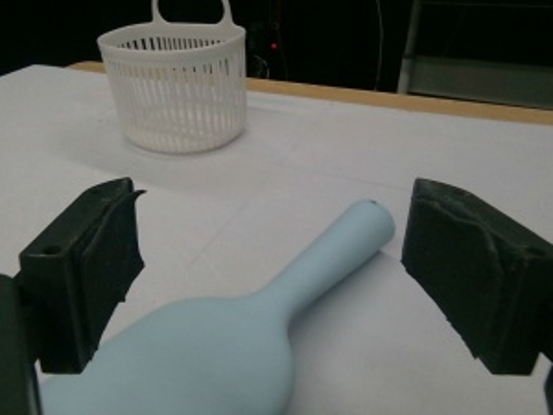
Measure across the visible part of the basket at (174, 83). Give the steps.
Physical size: about 12.1 cm
Opposite edges: (110, 84), (243, 46)
Size in pixels = sqrt((243 - 110)^2 + (84 - 46)^2) = 138 px
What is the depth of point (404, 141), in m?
0.35
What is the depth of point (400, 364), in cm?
18.0
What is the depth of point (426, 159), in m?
0.32
